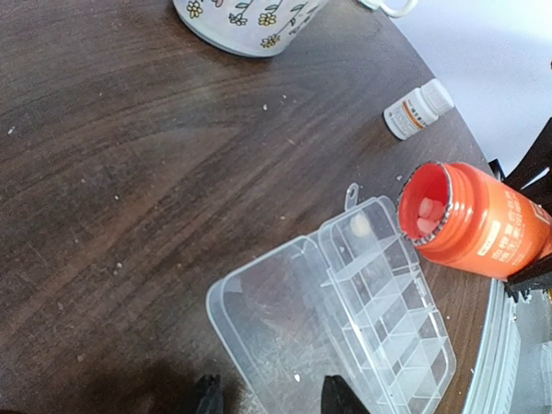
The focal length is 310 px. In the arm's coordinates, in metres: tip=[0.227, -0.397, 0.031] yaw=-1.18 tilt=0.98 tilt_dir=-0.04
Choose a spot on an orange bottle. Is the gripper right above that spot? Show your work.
Orange bottle: at (468, 223)
Spot straight below the gripper: (241, 386)
Error right in the picture ≈ 0.073 m
Error up in the picture ≈ 0.063 m
Picture right, in the arm's axes = (cos(yaw), sin(yaw)) = (cos(-1.18), sin(-1.18)) = (0.381, -0.925)
Picture up, in the arm's axes = (-sin(yaw), cos(yaw)) = (0.925, 0.381)
Move = error right * picture right + error up * picture up = 0.073 * (0.381, -0.925) + 0.063 * (0.925, 0.381) = (0.086, -0.044) m
Target = tip + move = (0.227, -0.397) + (0.086, -0.044) = (0.313, -0.441) m
Distance to move = sqrt(0.086^2 + (-0.044)^2) = 0.097 m
Lined up (within 0.02 m)? 0.097 >= 0.02, so no
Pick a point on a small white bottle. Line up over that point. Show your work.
Small white bottle: at (425, 103)
Spot straight below the gripper: (241, 386)
Error right in the picture ≈ 0.130 m
Error up in the picture ≈ 0.195 m
Picture right, in the arm's axes = (cos(yaw), sin(yaw)) = (cos(-1.18), sin(-1.18)) = (0.381, -0.925)
Picture up, in the arm's axes = (-sin(yaw), cos(yaw)) = (0.925, 0.381)
Move = error right * picture right + error up * picture up = 0.130 * (0.381, -0.925) + 0.195 * (0.925, 0.381) = (0.230, -0.046) m
Target = tip + move = (0.227, -0.397) + (0.230, -0.046) = (0.457, -0.443) m
Distance to move = sqrt(0.230^2 + (-0.046)^2) = 0.235 m
Lined up before the move (within 0.02 m)? 0.235 >= 0.02, so no
